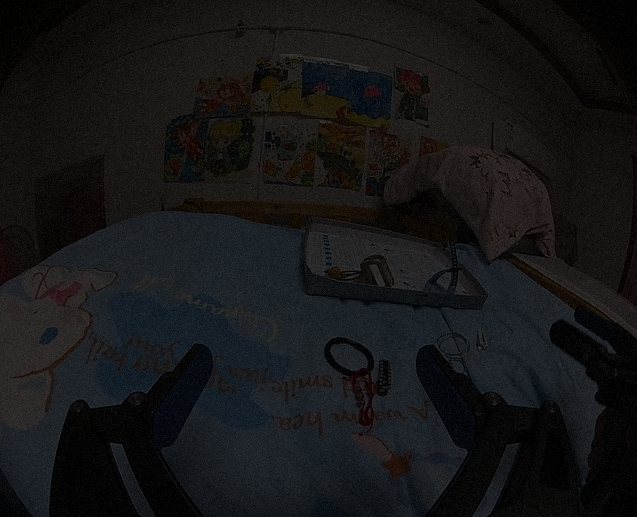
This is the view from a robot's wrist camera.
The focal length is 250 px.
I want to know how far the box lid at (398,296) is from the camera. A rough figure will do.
approximately 37 cm
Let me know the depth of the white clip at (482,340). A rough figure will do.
approximately 29 cm
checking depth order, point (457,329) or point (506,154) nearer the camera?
point (457,329)
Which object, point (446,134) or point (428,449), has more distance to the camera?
point (446,134)
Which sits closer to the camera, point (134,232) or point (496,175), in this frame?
point (134,232)
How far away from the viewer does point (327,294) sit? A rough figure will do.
approximately 37 cm
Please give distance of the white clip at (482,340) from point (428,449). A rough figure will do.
approximately 22 cm
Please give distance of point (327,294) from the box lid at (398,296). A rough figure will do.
approximately 11 cm
